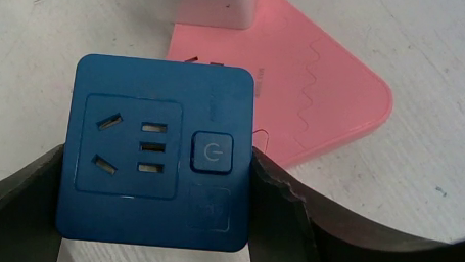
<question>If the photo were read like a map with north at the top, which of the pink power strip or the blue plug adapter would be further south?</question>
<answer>the blue plug adapter</answer>
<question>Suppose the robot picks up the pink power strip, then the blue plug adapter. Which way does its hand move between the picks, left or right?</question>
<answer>left</answer>
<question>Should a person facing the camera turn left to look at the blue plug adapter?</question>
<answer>no</answer>
